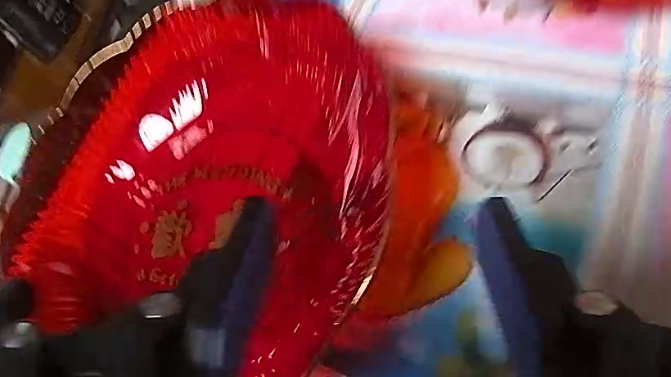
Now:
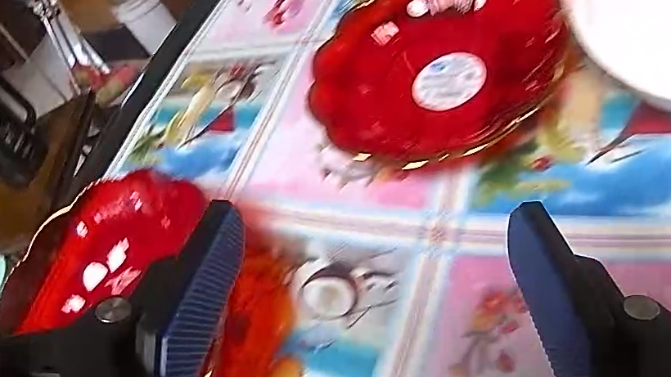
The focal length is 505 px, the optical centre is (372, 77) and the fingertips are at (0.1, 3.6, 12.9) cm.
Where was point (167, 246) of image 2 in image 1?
[267, 85]
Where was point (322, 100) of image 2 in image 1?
out of view
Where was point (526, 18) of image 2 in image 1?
out of view
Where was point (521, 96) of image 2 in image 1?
out of view
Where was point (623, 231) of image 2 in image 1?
out of view
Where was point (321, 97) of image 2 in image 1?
out of view
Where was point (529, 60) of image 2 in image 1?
out of view
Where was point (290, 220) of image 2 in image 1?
[440, 59]
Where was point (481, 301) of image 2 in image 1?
out of view
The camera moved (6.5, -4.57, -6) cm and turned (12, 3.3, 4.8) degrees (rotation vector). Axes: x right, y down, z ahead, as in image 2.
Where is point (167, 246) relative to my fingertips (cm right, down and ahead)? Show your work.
Same point in image 1: (267, 85)
Lens distortion: too large to triangulate
Depth by eye ≈ 26.8 cm
Right of the camera ≈ -12.1 cm
Down from the camera ≈ 10.0 cm
Offset = (right, down, depth) - fingertips = (-12.1, 10.0, 26.8) - (0.1, 3.6, 12.9) = (-12.2, 6.4, 13.9) cm
Would closing now pinch that exact spot? no
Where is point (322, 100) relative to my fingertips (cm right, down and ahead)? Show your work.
Same point in image 1: out of view, so can't triangulate
Depth by eye ≈ 30.3 cm
Right of the camera = (x - centre x) · depth / focal length = (322 - 372) · 30.3 / 505 = -3.0 cm
Down from the camera = (y - centre y) · depth / focal length = (100 - 77) · 30.3 / 505 = 1.4 cm
Offset = (right, down, depth) - fingertips = (-3.0, 1.4, 30.3) - (0.1, 3.6, 12.9) = (-3.1, -2.2, 17.4) cm
Would closing now pinch that exact spot? no
